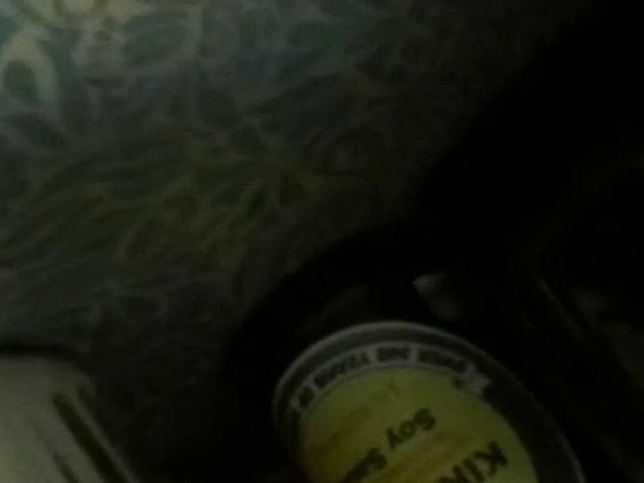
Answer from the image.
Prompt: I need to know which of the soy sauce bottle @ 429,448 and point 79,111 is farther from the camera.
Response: soy sauce bottle @ 429,448

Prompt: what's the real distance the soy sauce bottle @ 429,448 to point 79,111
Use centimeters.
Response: 8.1

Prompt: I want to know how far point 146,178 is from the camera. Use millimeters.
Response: 157

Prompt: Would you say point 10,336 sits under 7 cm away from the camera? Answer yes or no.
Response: no

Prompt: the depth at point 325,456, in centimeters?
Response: 19.9

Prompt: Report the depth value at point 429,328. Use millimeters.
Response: 199

